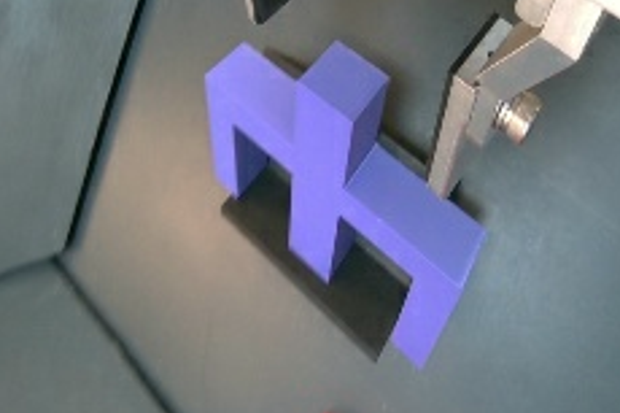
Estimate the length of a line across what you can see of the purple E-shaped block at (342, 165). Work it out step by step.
True span ≈ 15.3 cm
Edges: (229, 56), (462, 281)
Span in the image = sqrt((462 - 229)^2 + (281 - 56)^2) = 324 px
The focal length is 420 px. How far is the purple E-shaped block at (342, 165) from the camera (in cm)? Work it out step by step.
Distance from the camera = focal length * true span / span in the image = 420 * 15.3 / 324 = 19.8 cm
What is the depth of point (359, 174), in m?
0.205
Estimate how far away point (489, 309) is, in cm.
24.4
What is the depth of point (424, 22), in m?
0.256
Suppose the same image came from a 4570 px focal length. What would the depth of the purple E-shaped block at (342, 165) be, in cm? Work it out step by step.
Distance from the camera = focal length * true span / span in the image = 4570 * 15.3 / 324 = 215.8 cm
